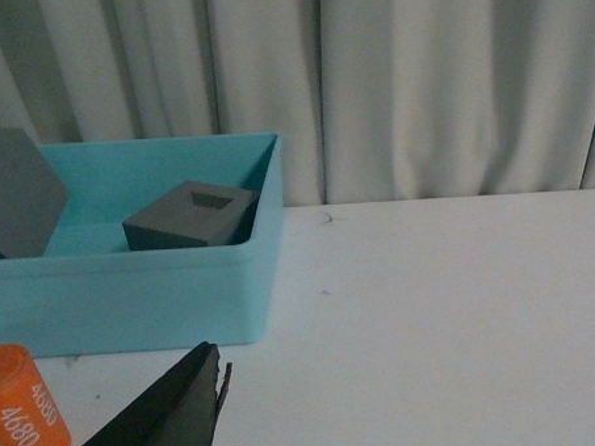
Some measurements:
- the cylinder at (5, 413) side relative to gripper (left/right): left
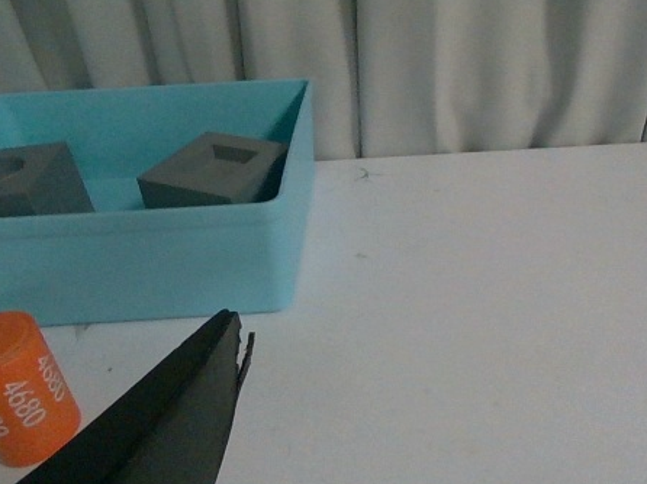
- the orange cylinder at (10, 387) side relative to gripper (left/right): left
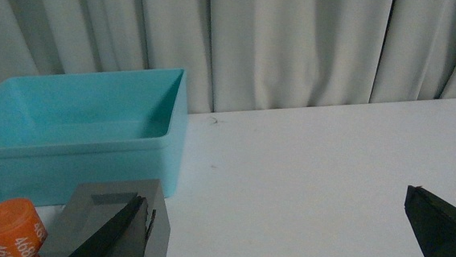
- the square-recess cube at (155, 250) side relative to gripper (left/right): left
